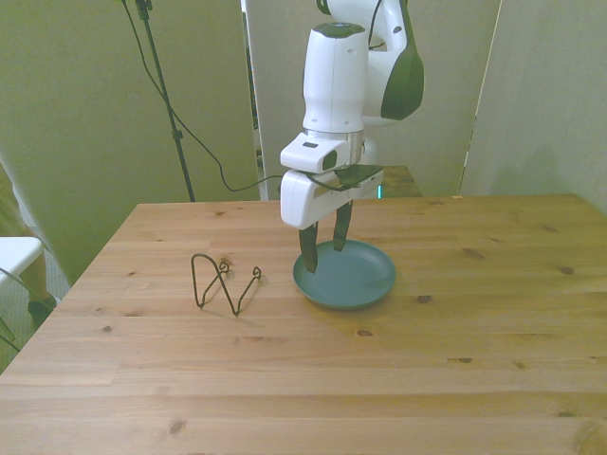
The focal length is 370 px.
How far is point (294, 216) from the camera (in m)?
0.504
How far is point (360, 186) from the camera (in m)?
0.629
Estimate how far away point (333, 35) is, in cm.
45.7
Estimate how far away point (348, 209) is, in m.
0.632
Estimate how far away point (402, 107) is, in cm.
54.7
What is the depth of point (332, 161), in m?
0.498
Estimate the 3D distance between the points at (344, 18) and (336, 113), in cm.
30.0
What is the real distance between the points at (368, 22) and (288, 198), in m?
0.386
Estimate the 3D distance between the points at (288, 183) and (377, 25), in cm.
36.6
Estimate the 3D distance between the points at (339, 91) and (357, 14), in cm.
27.9
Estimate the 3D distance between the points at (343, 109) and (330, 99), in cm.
2.3
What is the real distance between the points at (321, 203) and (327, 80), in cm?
16.6
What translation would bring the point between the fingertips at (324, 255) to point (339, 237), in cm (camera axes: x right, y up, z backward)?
2.6, 3.0, -1.9
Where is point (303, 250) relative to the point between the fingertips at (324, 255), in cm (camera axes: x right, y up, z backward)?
-3.7, 1.1, 4.8
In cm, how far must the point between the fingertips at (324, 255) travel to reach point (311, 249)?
6.7
